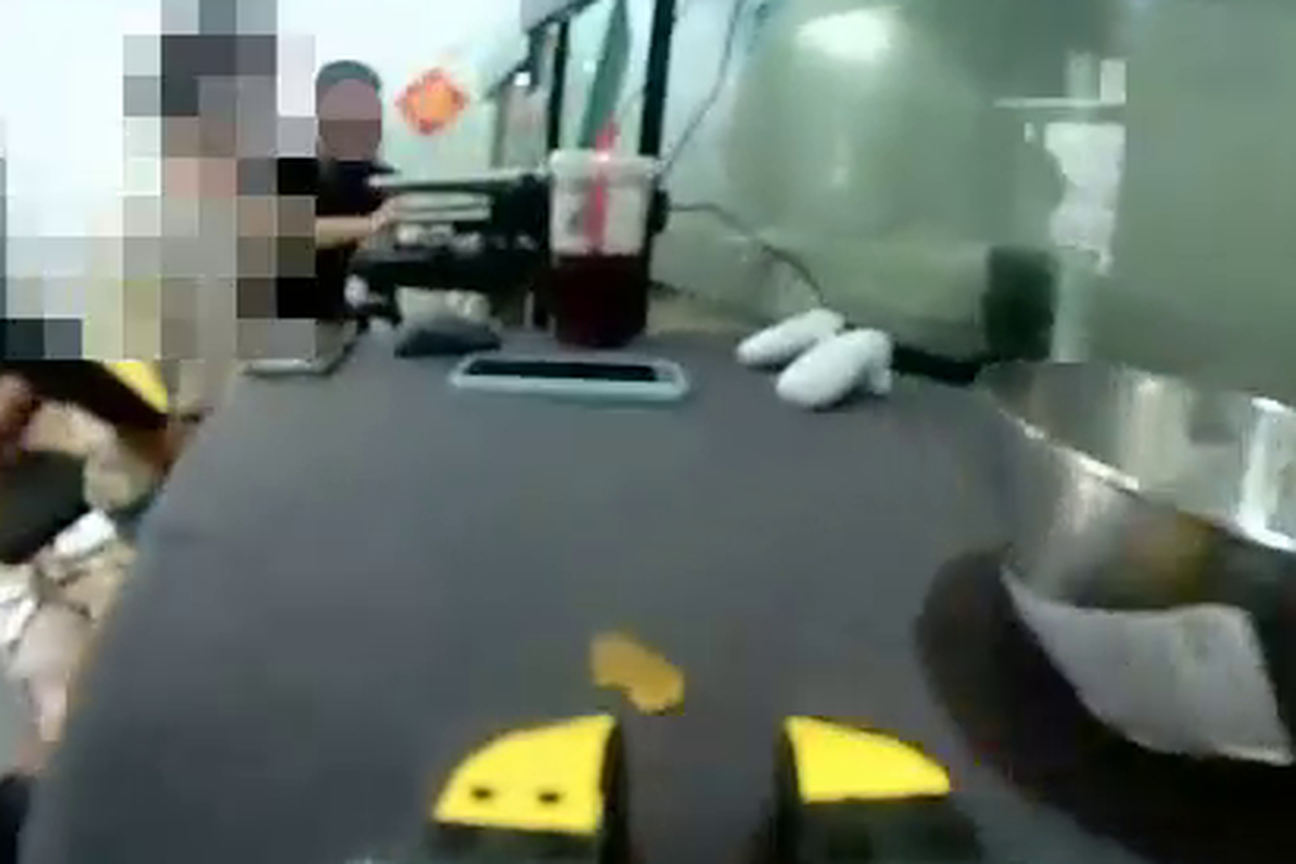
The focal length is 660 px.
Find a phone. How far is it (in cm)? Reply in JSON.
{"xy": [597, 379], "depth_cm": 47.3}
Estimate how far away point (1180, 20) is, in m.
0.41
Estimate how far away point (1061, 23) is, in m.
0.53
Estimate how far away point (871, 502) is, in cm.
31.3
